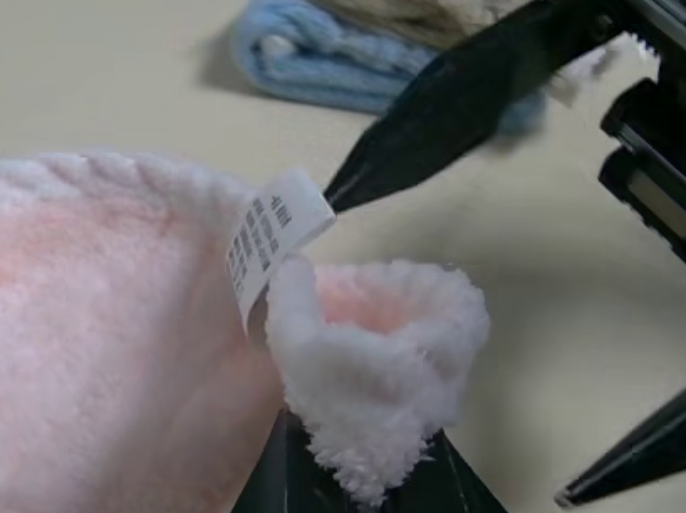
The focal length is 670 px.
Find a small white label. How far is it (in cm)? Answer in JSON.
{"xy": [275, 242], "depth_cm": 9.8}
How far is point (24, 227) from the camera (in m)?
0.13
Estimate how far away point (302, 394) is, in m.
0.07
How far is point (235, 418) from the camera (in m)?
0.11
